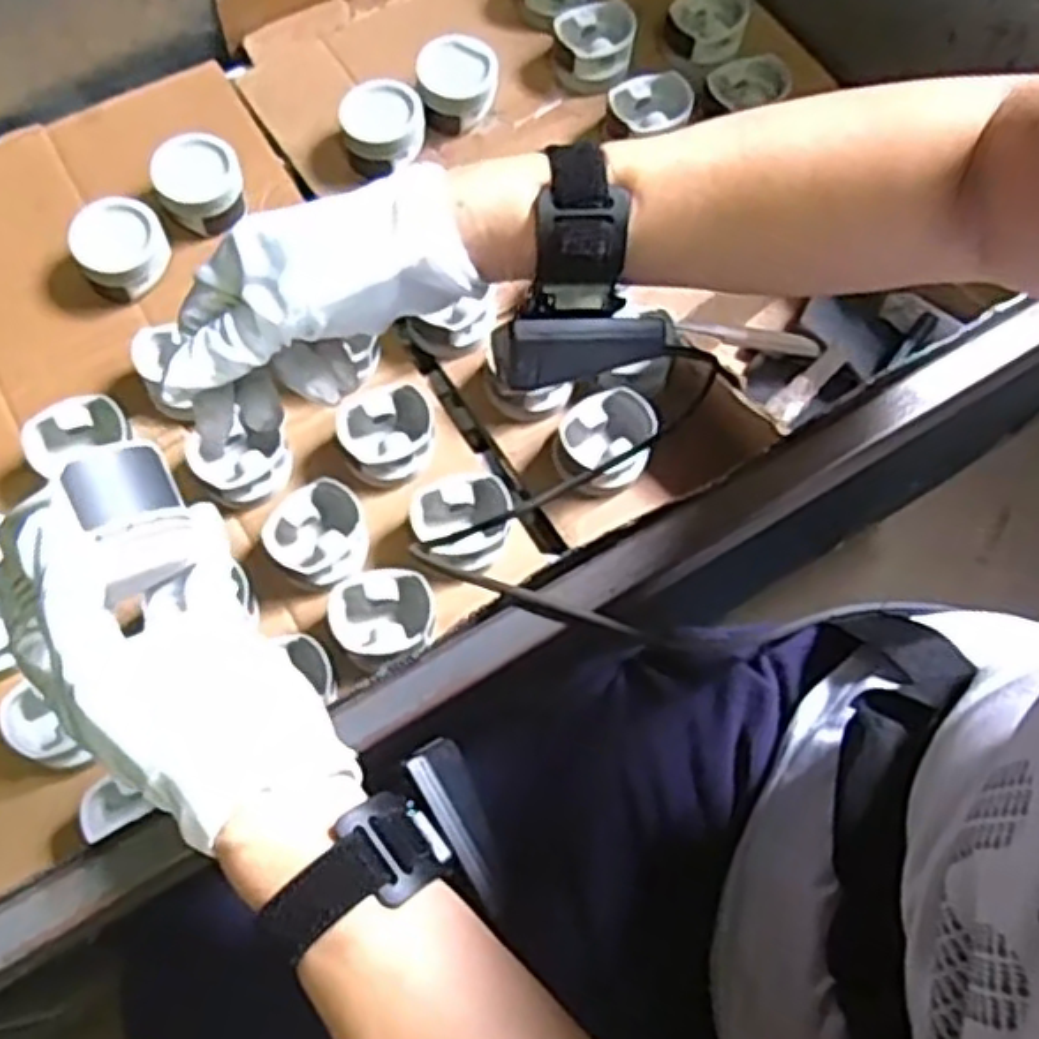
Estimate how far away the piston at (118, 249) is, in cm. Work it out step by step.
Edge pixels: (118, 195), (118, 302)
Real size ≈ 9.3 cm
Size in the image = 302 - 195 = 107 px
Focal length ≈ 1000 px
Depth = focal length × real size / size in the image = 1000 × 9.3 / 107 = 86.9 cm
